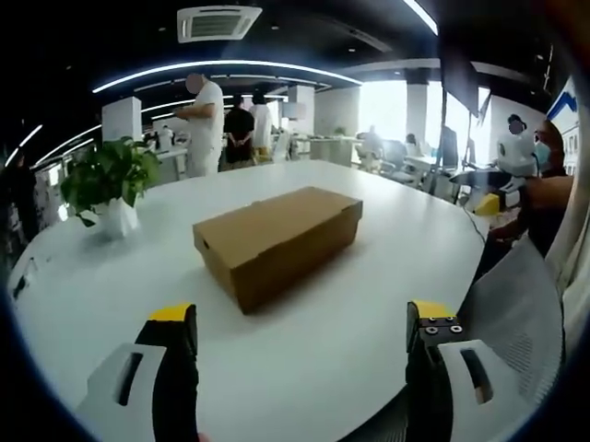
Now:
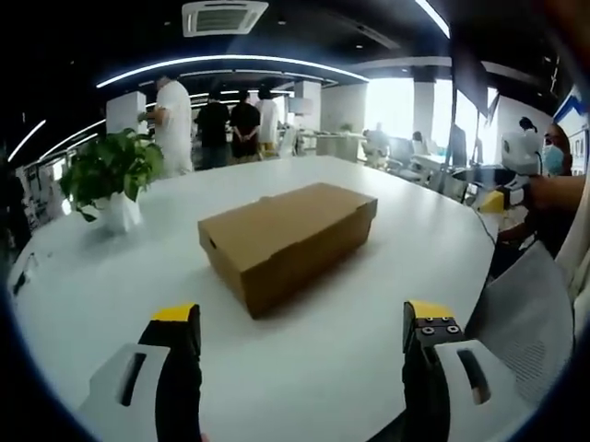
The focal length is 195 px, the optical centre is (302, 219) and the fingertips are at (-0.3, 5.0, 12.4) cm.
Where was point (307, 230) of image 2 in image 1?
[293, 231]
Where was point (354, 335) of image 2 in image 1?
[343, 330]
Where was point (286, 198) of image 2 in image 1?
[277, 202]
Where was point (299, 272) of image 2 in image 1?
[287, 268]
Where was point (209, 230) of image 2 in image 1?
[203, 233]
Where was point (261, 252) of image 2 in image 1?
[251, 252]
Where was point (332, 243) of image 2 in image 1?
[319, 242]
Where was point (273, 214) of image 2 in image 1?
[264, 217]
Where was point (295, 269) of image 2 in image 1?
[283, 266]
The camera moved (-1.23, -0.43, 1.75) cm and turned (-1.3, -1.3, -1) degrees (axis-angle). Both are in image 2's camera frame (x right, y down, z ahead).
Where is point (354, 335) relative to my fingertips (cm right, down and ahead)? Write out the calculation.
Same point in image 1: (343, 330)
Lens distortion: too large to triangulate
Depth ≈ 21.5 cm
Right of the camera ≈ 6.8 cm
Down from the camera ≈ 15.1 cm
From the fingertips = (right, down, depth) - fingertips = (6.8, 15.1, 21.5) - (-0.3, 5.0, 12.4) = (7.1, 10.1, 9.1) cm
Would the fingertips close on that exact spot? no
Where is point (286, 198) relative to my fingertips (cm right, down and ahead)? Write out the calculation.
Same point in image 1: (277, 202)
Lens distortion: small
Without the rotation = (277, 202) rotated by (1.3, 1.3, 1) degrees = (282, 197)
Disparity in x = 282 - 286 = -4 px, too small to triangulate
Depth ≈ 36.7 cm
Right of the camera = (x - centre x) · depth / focal length = (286 - 302) · 36.7 / 195 = -3.0 cm
Down from the camera = (y - centre y) · depth / focal length = (198 - 219) · 36.7 / 195 = -4.0 cm
From the fingertips = (right, down, depth) - fingertips = (-3.0, -4.0, 36.7) - (-0.3, 5.0, 12.4) = (-2.7, -9.0, 24.3) cm
Would the fingertips close on that exact spot? no
